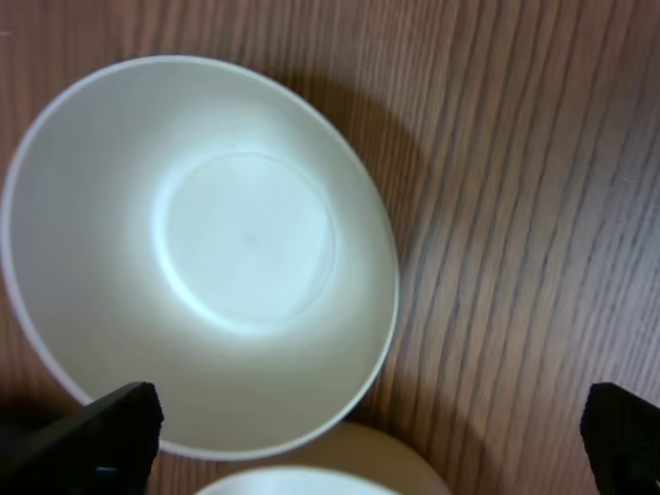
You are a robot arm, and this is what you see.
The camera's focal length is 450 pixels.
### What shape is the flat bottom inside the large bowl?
It is round.

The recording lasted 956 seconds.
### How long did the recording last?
956 seconds

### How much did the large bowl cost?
Can't tell from the photo.

### Estimate the camera's range to the white bowl at pixel column 197, row 255. Use a full sentence.
The depth at the white bowl at pixel column 197, row 255 is 9.9 inches.

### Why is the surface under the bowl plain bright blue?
It isn't; it's brown with wood grain.

